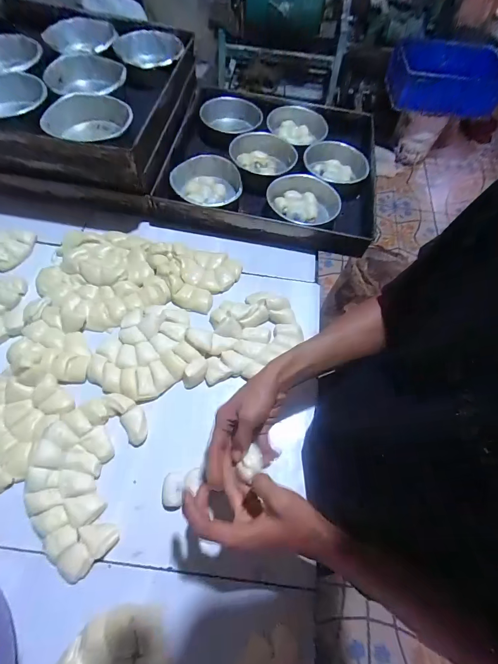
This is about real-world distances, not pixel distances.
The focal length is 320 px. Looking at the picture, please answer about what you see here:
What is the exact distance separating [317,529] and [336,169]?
2.475ft

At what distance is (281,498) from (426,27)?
9.154 ft

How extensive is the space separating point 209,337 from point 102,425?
215 mm

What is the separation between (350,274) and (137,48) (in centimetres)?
93.3

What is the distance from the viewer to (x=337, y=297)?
1229mm

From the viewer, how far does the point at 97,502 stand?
43.9cm

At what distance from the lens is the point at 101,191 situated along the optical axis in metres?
0.65

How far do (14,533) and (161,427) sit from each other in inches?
8.96

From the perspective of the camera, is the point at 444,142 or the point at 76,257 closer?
the point at 76,257

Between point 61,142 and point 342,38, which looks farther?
point 342,38

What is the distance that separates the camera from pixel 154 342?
0.55m

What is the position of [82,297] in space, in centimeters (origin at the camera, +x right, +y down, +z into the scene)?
(-30.5, -6.3, 58.3)

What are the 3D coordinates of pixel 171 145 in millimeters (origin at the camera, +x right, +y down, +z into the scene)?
(-174, -419, 712)

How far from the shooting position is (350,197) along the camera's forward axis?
0.76m

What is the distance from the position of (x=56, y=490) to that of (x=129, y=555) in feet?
0.44

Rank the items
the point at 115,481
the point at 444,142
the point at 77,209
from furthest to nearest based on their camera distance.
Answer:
the point at 444,142, the point at 77,209, the point at 115,481

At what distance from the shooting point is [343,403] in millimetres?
469

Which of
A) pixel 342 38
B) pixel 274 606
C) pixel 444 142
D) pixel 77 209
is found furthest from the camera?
pixel 444 142

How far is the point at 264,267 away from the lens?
75.7cm

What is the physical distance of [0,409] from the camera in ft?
1.59

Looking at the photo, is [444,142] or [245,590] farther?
[444,142]

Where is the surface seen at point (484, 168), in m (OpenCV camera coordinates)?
(1.612, -1.122, 2.171)

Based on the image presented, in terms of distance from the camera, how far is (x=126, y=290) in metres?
0.59
